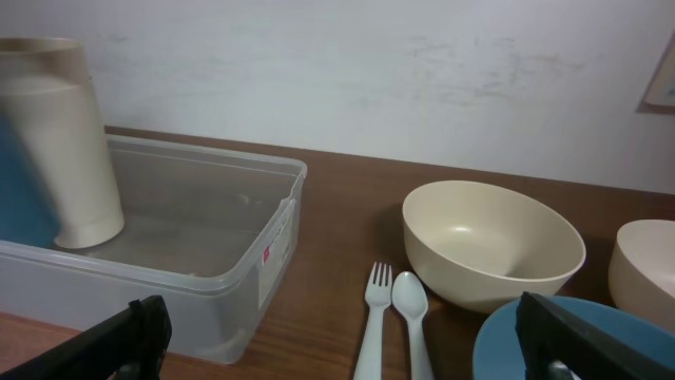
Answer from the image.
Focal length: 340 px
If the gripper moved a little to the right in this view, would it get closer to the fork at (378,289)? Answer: yes
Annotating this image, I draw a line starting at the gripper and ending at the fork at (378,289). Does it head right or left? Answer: right
